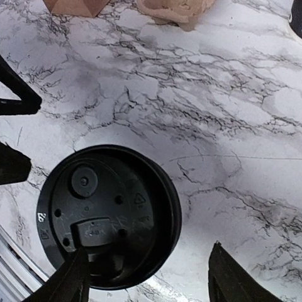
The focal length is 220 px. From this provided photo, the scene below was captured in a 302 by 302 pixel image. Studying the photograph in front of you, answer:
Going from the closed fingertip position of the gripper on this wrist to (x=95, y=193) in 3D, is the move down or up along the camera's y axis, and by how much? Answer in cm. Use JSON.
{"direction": "up", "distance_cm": 2.7}

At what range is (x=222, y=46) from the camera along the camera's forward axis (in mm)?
260

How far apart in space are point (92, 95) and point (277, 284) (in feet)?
1.039

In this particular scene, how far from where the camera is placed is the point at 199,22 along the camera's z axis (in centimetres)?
27.6

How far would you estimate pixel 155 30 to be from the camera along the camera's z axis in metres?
0.283

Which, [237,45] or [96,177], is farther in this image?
[237,45]

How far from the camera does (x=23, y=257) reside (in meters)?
0.229

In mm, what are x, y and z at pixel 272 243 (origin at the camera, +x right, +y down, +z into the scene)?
(130, 99, 193)

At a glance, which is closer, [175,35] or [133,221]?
[133,221]

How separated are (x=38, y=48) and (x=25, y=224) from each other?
0.286 meters

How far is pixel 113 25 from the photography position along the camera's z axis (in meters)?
0.298

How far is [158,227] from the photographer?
113 millimetres

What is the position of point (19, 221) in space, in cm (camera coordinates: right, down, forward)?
(-17.3, 9.4, 24.0)

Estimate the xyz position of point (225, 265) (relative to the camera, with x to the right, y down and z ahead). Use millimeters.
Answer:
(30, 45, 75)

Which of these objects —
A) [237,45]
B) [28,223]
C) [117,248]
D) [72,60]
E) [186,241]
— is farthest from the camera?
[72,60]

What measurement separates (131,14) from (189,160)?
9.83 inches

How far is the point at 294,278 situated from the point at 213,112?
0.215m

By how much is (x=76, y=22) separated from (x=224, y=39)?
0.246 m

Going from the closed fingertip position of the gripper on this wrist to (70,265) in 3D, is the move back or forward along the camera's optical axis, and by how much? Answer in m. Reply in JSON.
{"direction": "back", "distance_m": 0.020}

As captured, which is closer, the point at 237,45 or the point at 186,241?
the point at 186,241

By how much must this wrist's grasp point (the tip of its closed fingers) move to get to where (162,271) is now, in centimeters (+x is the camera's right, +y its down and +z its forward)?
(1.3, 7.5, 11.0)

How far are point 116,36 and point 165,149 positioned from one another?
0.190 m

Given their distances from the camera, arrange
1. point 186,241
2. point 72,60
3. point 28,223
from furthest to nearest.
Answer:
point 72,60 → point 28,223 → point 186,241

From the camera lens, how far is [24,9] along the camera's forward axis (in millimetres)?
365

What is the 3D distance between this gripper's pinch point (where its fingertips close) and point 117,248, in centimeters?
2.6

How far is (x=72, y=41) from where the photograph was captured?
0.302 metres

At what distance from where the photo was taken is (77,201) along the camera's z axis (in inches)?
4.74
